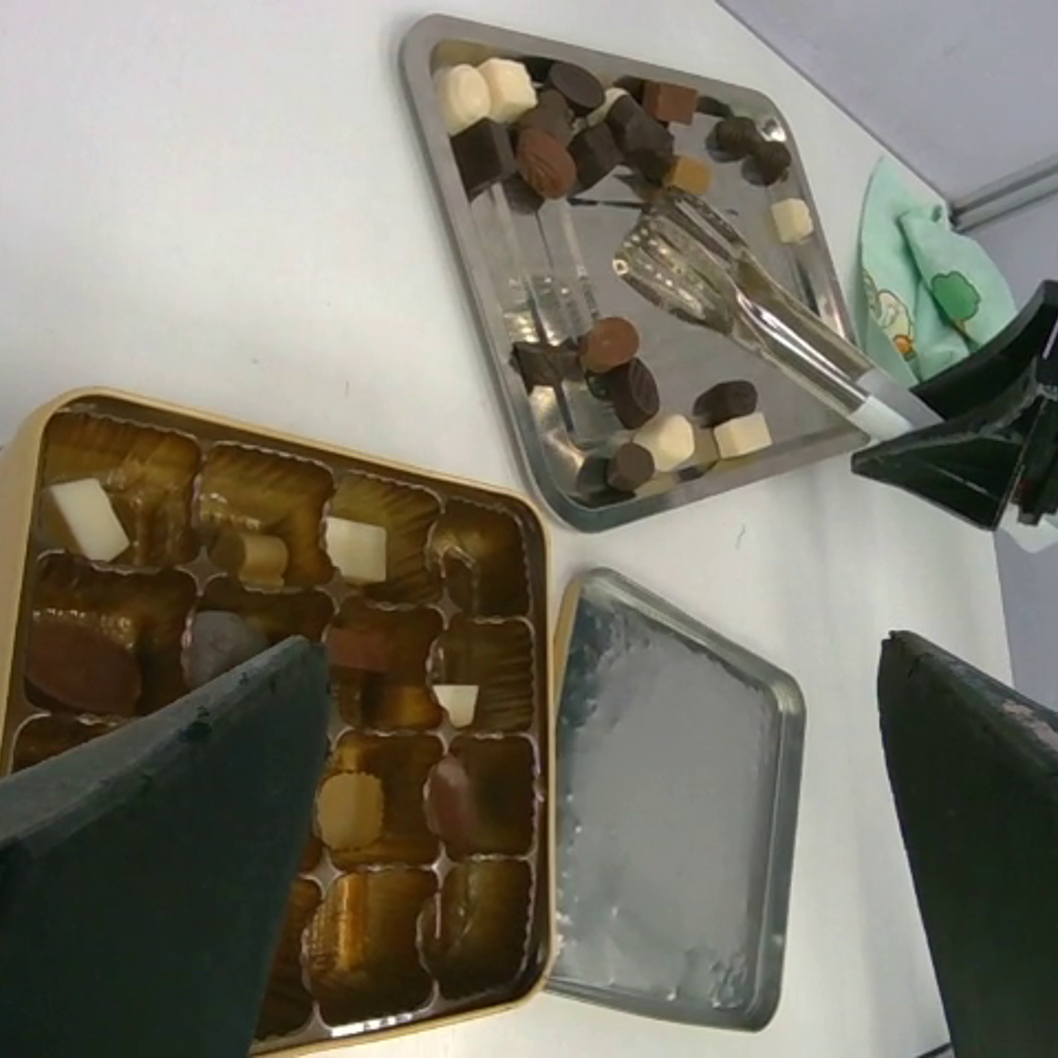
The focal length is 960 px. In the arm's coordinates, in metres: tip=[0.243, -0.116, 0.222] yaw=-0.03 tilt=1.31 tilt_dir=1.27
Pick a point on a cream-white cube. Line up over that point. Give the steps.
Cream-white cube: pixel (80, 501)
Where the gripper would land: (119, 745)
Gap right in the image ≈ -0.031 m
Gap up in the image ≈ 0.064 m
Image right, in the arm's axes = (cos(yaw), sin(yaw)) = (cos(-0.03), sin(-0.03)) = (1.000, -0.030)
Image up, in the arm's axes = (-sin(yaw), cos(yaw)) = (0.030, 1.000)
Move = gap right × image right + gap up × image up = -0.031 × (1.000, -0.030) + 0.064 × (0.030, 1.000) = (-0.029, 0.065) m
Target = tip + move = (0.243, -0.116) + (-0.029, 0.065) = (0.214, -0.051) m
Length of the move = √((-0.029)² + 0.065²) = 0.071 m
Lined up before the move (within 0.02 m)? 0.071 ≥ 0.02, so no
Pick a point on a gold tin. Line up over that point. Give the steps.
Gold tin: pixel (419, 913)
Where the gripper would land: (119, 745)
Gap right in the image ≈ 0.089 m
Gap up in the image ≈ -0.051 m
Image right, in the arm's axes = (cos(yaw), sin(yaw)) = (cos(-0.03), sin(-0.03)) = (1.000, -0.030)
Image up, in the arm's axes = (-sin(yaw), cos(yaw)) = (0.030, 1.000)
Move = gap right × image right + gap up × image up = 0.089 × (1.000, -0.030) + (-0.051) × (0.030, 1.000) = (0.087, -0.054) m
Target = tip + move = (0.243, -0.116) + (0.087, -0.054) = (0.330, -0.170) m
Length of the move = √(0.087² + (-0.054)²) = 0.102 m
Lined up before the move (within 0.02 m)? 0.102 ≥ 0.02, so no
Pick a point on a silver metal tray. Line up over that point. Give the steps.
Silver metal tray: pixel (677, 710)
Where the gripper would land: (119, 745)
Gap right in the image ≈ 0.264 m
Gap up in the image ≈ 0.034 m
Image right, in the arm's axes = (cos(yaw), sin(yaw)) = (cos(-0.03), sin(-0.03)) = (1.000, -0.030)
Image up, in the arm's axes = (-sin(yaw), cos(yaw)) = (0.030, 1.000)
Move = gap right × image right + gap up × image up = 0.264 × (1.000, -0.030) + 0.034 × (0.030, 1.000) = (0.265, 0.026) m
Target = tip + move = (0.243, -0.116) + (0.265, 0.026) = (0.508, -0.090) m
Length of the move = √(0.265² + 0.026²) = 0.266 m
Lined up before the move (within 0.02 m)? 0.266 ≥ 0.02, so no
